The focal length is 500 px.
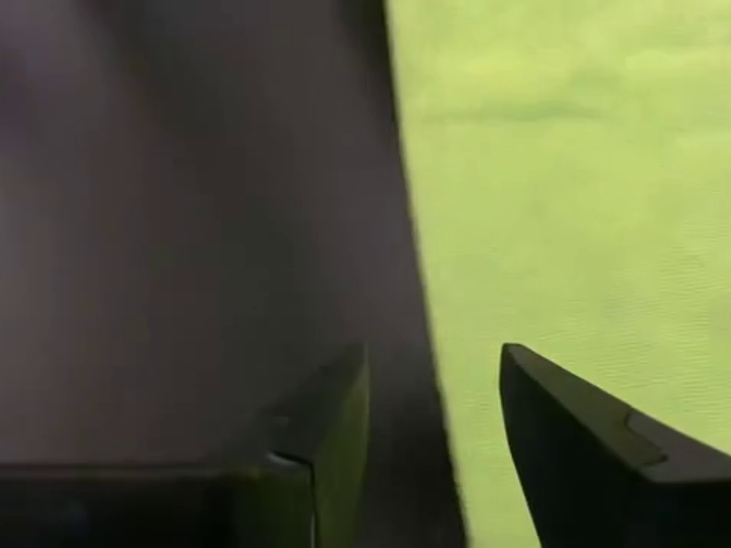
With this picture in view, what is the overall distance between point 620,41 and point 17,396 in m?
0.299

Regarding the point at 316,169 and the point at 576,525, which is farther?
the point at 316,169

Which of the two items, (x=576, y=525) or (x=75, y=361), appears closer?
(x=576, y=525)

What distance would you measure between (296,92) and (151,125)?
70 mm

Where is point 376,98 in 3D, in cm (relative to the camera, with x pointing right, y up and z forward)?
(0.5, 7.8, 22.0)

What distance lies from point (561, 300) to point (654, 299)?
0.114 feet

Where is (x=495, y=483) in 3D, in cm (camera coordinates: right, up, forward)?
(4.6, -7.4, 17.0)

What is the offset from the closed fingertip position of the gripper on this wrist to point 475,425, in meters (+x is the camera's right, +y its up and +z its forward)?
(0.023, -0.036, 0.067)

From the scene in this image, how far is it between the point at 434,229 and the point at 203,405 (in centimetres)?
11.5

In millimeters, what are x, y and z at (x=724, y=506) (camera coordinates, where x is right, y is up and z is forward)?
(32, -21, 42)

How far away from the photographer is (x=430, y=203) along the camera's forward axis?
201 mm

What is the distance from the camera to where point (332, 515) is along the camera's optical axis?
68 mm

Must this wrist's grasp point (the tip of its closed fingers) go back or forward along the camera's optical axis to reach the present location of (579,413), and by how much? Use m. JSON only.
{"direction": "back", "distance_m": 0.038}

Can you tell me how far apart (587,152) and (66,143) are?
23.7 cm

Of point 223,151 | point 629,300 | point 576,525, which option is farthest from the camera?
point 223,151

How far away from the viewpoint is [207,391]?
198 millimetres

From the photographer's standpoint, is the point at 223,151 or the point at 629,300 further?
the point at 223,151

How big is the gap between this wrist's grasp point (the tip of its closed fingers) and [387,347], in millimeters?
83

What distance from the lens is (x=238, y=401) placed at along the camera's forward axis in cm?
19.5

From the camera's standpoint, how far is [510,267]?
0.188m

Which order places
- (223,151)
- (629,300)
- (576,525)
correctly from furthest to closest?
(223,151), (629,300), (576,525)

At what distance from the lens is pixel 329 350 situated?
0.632 ft

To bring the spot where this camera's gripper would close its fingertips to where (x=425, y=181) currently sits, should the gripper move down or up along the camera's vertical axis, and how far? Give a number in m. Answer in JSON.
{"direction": "up", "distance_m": 0.057}

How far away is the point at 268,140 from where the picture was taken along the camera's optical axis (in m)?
0.224

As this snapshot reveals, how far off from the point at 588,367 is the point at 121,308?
18.9 centimetres

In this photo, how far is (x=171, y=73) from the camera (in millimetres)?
241

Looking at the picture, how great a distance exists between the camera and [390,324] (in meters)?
0.193
